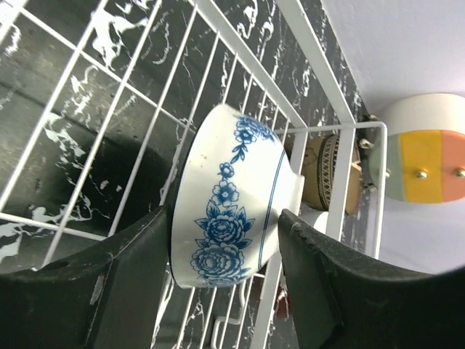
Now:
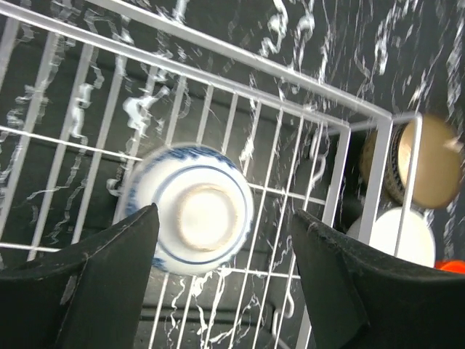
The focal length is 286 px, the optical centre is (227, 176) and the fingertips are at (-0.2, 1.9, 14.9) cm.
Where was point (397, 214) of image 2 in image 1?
[328, 217]
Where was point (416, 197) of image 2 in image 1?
[347, 204]
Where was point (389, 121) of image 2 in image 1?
[352, 125]
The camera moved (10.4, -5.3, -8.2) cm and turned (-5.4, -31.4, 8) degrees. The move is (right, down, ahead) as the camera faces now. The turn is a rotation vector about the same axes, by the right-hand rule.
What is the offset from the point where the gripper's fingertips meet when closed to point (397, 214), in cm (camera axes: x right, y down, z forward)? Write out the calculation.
Same point in image 1: (328, 217)
Lens distortion: small
Without the rotation = (328, 217) rotated by (5.4, 31.4, -8) degrees = (582, 166)
Parallax in x = 582 − 397 = 185 px
Pixels from centre = 582 − 227 = 355 px
Depth = (focal length × move right − pixels from centre × move ahead) ÷ parallax = (286 × 10.4 − 355 × (-8.2)) ÷ 185 = (2974.4 − (-2911)) ÷ 185 = 5885.4 ÷ 185 = 31.8 cm
Right of the camera ≈ 19.1 cm
Down from the camera ≈ 4.3 cm
Offset = (right, down, depth) − fingertips = (19.1, 4.3, 31.8) − (-0.2, 1.9, 14.9) = (19.3, 2.4, 16.9) cm
If I closed now, would that point be between the fingertips? no
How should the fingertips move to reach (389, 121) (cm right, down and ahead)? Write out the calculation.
Same point in image 1: (352, 125)
Lens distortion: small
Without the rotation = (352, 125) rotated by (5.4, 31.4, -8) degrees = (626, 13)
Parallax in x = 626 − 389 = 237 px
Pixels from centre = 626 − 227 = 399 px
Depth = (focal length × move right − pixels from centre × move ahead) ÷ parallax = (286 × 10.4 − 399 × (-8.2)) ÷ 237 = (2974.4 − (-3271.8)) ÷ 237 = 6246.2 ÷ 237 = 26.4 cm
Right of the camera ≈ 15.2 cm
Down from the camera ≈ -5.1 cm
Offset = (right, down, depth) − fingertips = (15.2, -5.1, 26.4) − (-0.2, 1.9, 14.9) = (15.4, -7.0, 11.5) cm
If I closed now, would that point be between the fingertips? no
